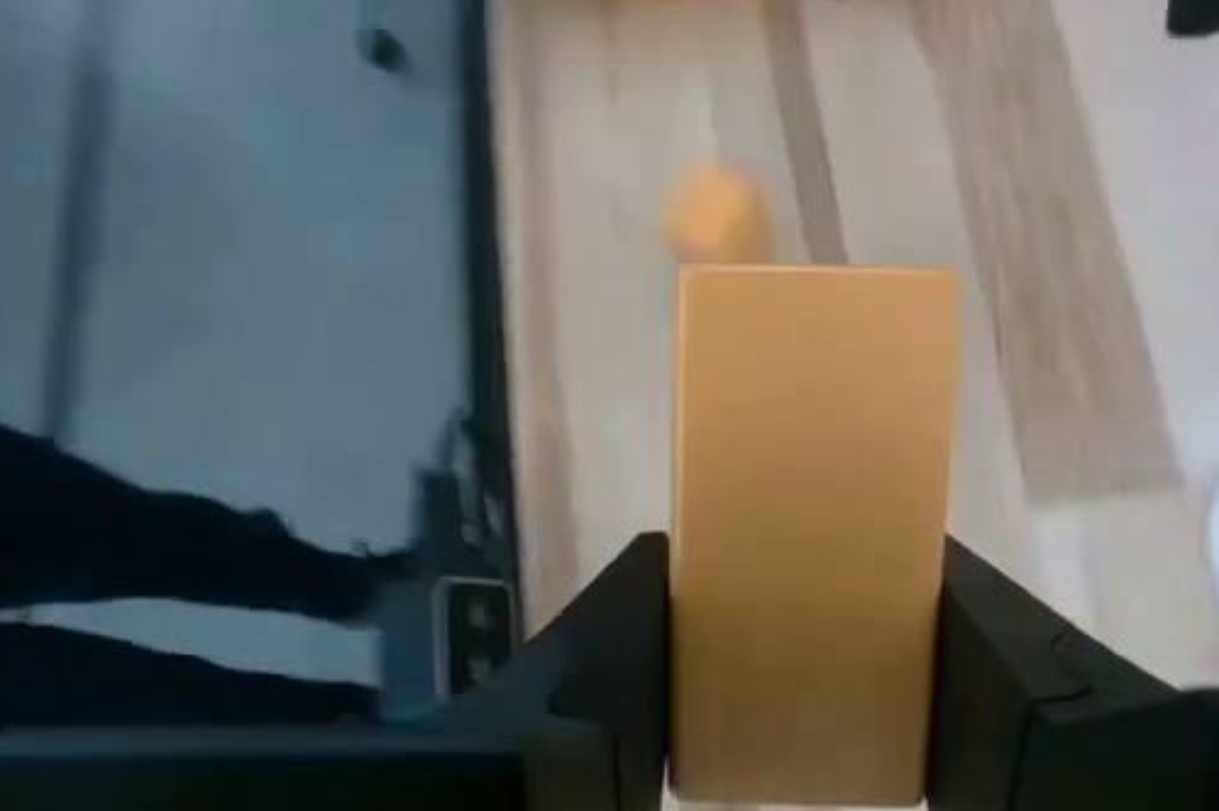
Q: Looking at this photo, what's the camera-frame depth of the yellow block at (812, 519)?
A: From where the picture was taken, the yellow block at (812, 519) is about 3.6 in away.
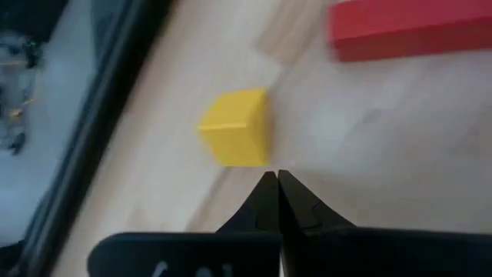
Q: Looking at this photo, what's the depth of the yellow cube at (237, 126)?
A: From where the picture was taken, the yellow cube at (237, 126) is about 4.8 in away.
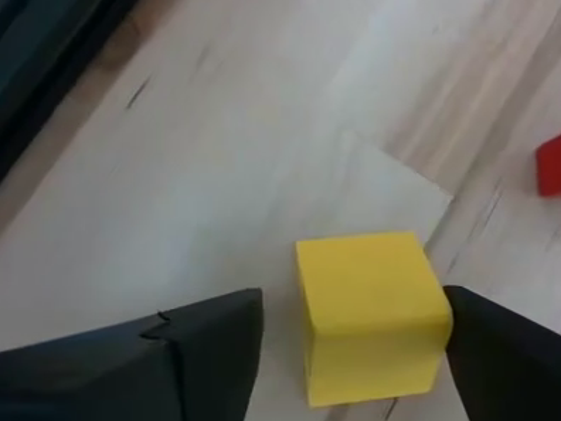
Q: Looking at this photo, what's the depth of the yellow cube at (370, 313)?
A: From where the picture was taken, the yellow cube at (370, 313) is about 3.6 in away.
